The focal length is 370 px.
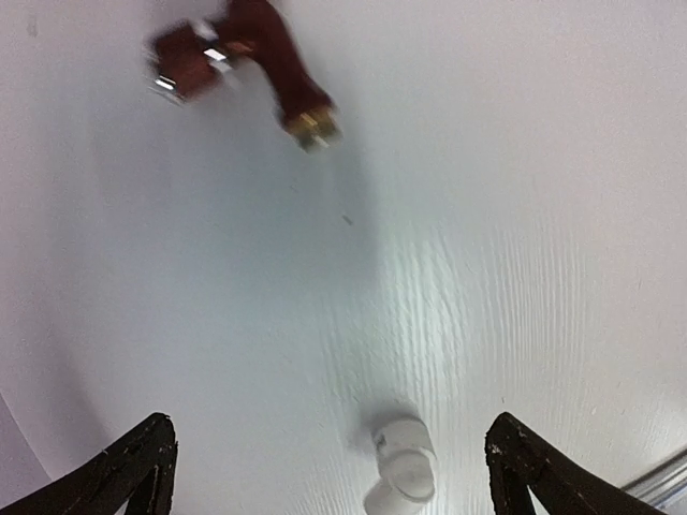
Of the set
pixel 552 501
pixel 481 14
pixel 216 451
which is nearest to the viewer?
pixel 552 501

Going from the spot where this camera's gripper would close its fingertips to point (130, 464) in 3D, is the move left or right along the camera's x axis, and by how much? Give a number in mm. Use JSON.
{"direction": "left", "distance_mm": 49}

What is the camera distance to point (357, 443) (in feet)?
0.729

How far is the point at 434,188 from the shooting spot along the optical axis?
0.186 meters

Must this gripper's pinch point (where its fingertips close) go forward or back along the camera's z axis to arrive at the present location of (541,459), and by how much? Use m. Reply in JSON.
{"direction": "back", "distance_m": 0.029}

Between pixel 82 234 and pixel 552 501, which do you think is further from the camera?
pixel 82 234

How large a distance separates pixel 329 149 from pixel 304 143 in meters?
0.019

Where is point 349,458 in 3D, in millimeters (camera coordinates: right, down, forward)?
(10, 144, 226)

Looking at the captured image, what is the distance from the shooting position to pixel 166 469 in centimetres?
8.5

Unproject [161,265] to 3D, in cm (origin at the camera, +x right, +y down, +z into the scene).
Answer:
(-10.0, 0.8, 19.6)

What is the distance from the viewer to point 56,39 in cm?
16.3

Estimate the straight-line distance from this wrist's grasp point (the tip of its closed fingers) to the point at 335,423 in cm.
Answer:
13.8

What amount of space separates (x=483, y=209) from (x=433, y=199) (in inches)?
1.17

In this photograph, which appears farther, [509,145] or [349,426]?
[349,426]

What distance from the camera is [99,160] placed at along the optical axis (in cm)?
18.2

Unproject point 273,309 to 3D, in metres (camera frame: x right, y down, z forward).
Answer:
(-0.034, 0.033, 0.201)

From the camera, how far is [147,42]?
167 millimetres

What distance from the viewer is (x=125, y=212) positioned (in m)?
0.189

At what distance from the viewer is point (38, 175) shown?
7.21 inches

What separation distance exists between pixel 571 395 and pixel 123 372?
1.051 ft

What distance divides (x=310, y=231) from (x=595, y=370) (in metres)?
0.228

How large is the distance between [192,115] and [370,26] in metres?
0.106

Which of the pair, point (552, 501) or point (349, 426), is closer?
point (552, 501)

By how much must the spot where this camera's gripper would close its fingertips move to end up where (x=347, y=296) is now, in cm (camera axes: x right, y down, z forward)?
(0.7, -2.7, 10.5)

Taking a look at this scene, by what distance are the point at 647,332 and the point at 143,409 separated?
1.256 feet

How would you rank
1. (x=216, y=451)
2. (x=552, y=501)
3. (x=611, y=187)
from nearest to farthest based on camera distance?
1. (x=552, y=501)
2. (x=611, y=187)
3. (x=216, y=451)

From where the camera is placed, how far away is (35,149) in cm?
17.9
